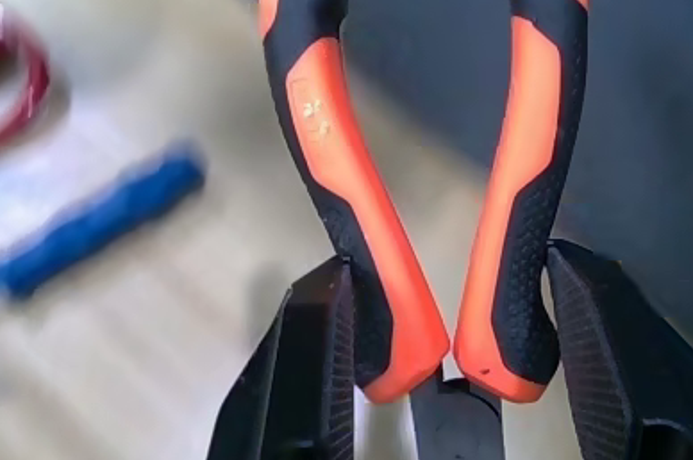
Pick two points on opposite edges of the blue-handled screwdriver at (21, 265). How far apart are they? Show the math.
Actual size ≈ 1.8 cm
Endpoints: (11, 248), (36, 289)
Apparent size = √((36 − 11)² + (289 − 248)²) = 48 px
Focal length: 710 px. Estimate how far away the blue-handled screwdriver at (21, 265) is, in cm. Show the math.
Depth = focal length × actual size ÷ apparent size = 710 × 1.8 ÷ 48 = 26.6 cm
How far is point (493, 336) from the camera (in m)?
0.12
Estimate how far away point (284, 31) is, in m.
0.12
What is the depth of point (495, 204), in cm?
11.9
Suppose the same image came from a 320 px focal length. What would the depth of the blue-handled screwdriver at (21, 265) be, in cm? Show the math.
Depth = focal length × actual size ÷ apparent size = 320 × 1.8 ÷ 48 = 12.0 cm
